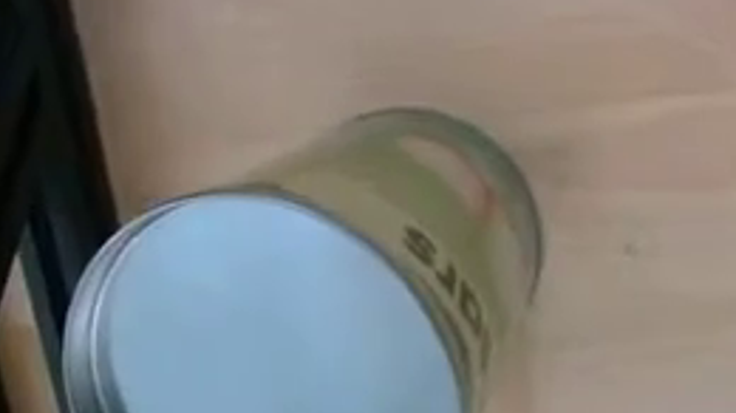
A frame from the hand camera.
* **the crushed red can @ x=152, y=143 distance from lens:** not visible
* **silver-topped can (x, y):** x=278, y=374
